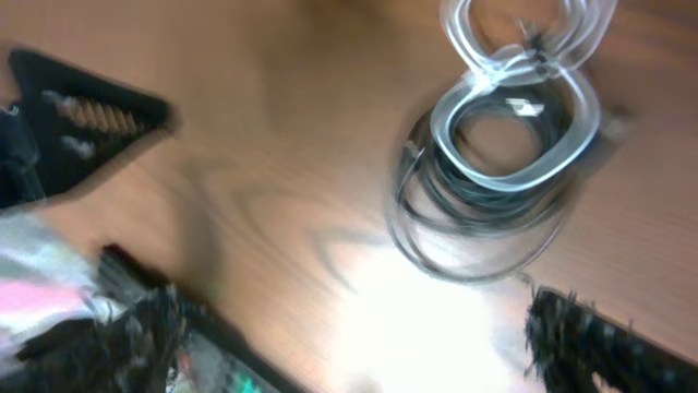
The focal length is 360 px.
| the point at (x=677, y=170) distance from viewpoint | 227 mm |
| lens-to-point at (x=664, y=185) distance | 231 mm |
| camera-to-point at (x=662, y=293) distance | 234 mm |
